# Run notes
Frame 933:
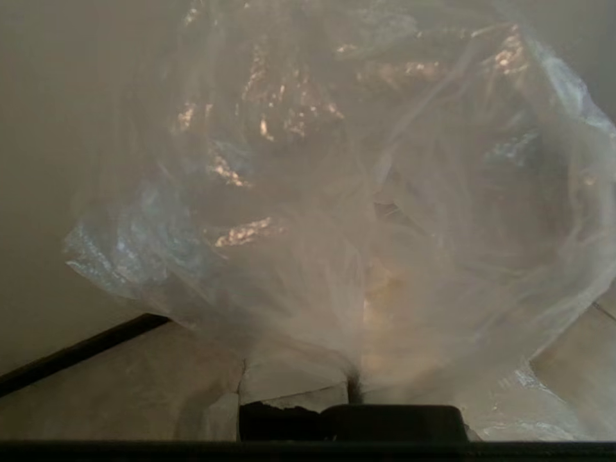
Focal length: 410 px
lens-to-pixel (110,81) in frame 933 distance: 18.8 inches
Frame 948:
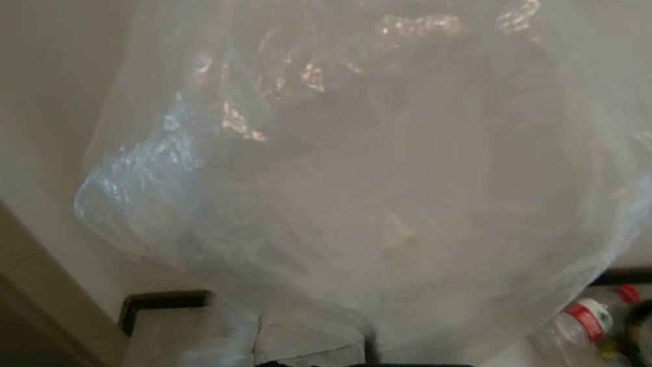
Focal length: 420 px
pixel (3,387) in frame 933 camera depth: 31.0 inches
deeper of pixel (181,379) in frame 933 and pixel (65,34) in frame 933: Pixel (181,379) in frame 933
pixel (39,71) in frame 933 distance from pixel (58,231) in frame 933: 9.9 inches
